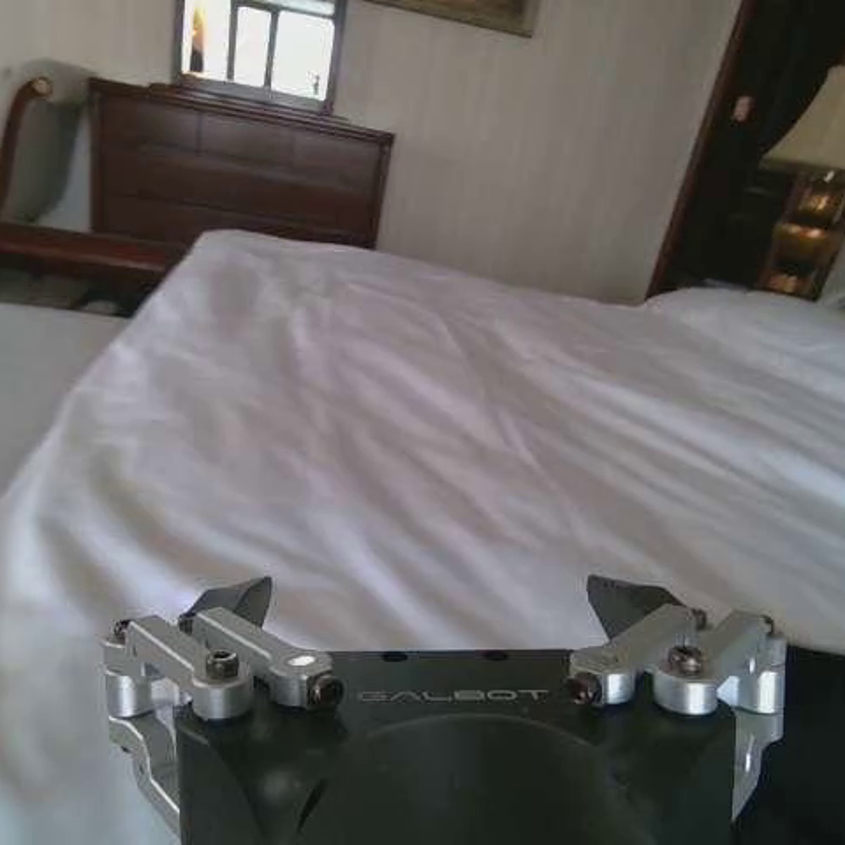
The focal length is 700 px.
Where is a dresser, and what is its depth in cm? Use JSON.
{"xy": [185, 162], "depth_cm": 269.7}
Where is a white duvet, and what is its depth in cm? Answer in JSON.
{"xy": [423, 444], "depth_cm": 64.7}
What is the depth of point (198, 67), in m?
2.94
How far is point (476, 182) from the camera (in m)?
3.35
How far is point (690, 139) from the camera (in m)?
3.41
